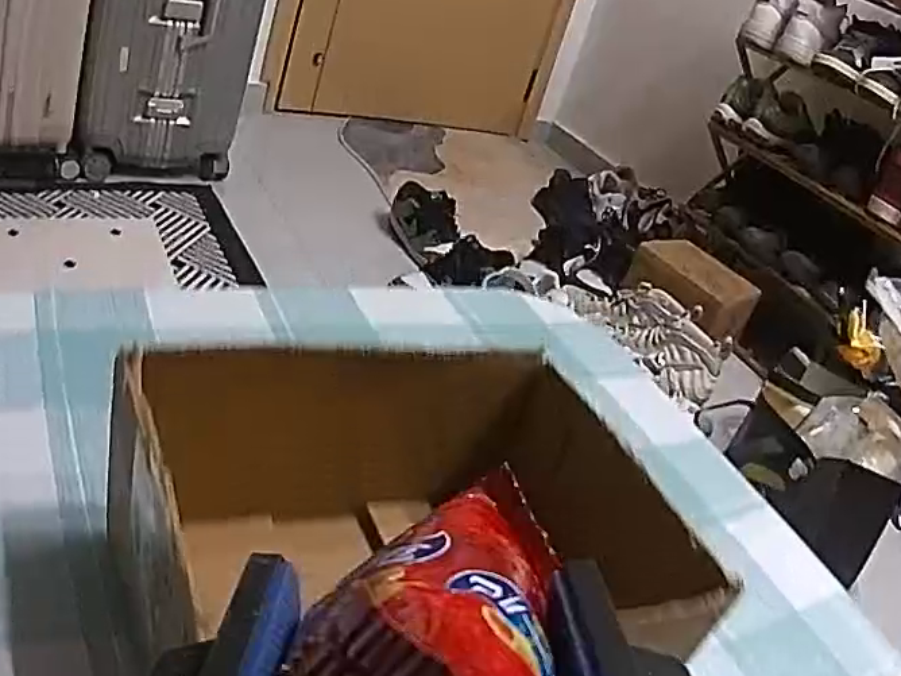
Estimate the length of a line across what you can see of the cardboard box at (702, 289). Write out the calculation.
Physical size ≈ 26.6 cm
Endpoints: (640, 248), (747, 319)
Apparent size = √((747 - 640)² + (319 - 248)²) = 128 px
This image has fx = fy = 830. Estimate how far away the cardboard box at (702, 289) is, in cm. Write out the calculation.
Depth = focal length · physical size / apparent size = 830 · 26.6 / 128 = 172.5 cm
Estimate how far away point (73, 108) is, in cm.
151.6
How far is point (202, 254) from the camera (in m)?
1.485
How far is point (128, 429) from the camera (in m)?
0.287
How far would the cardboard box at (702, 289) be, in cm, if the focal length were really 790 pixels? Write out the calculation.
Depth = focal length · physical size / apparent size = 790 · 26.6 / 128 = 164.2 cm
